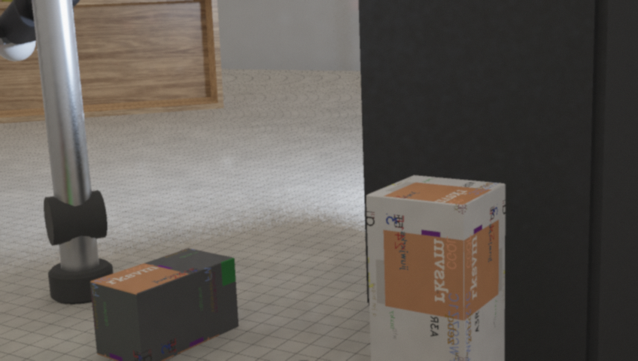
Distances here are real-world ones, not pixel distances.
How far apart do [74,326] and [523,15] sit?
0.56 m

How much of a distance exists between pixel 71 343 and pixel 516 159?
1.574ft

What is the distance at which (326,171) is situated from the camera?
168.9cm

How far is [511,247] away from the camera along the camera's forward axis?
0.74 metres

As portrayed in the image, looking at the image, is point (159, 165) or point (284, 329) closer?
point (284, 329)

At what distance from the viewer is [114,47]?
2721 mm

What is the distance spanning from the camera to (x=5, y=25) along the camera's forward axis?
3.906 ft

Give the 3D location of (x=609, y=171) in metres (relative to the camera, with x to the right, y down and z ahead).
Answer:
(0.211, -0.006, 0.648)

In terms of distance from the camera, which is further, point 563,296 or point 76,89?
point 76,89

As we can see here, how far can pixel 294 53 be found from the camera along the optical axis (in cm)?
380.2

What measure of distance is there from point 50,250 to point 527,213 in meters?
0.75

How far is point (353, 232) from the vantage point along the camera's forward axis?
49.70 inches

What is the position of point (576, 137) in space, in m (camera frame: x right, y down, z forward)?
(0.190, -0.032, 0.658)

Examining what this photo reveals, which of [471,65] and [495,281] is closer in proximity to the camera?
[495,281]

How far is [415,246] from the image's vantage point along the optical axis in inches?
23.80

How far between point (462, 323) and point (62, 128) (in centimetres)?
56.3

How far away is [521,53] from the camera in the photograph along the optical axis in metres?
0.70

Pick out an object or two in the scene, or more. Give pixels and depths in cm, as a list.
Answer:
- box (164, 306): 83.7 cm
